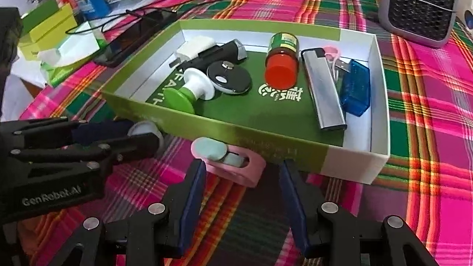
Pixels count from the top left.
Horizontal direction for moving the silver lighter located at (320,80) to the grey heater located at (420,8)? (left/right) right
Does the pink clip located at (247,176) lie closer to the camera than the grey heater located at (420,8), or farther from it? closer
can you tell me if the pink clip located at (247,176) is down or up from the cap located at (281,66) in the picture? down
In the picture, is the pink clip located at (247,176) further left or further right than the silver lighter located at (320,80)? left
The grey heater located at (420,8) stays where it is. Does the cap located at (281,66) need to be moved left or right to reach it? right
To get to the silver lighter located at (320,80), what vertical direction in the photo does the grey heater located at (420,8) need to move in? down
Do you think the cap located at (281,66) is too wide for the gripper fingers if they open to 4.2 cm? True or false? false
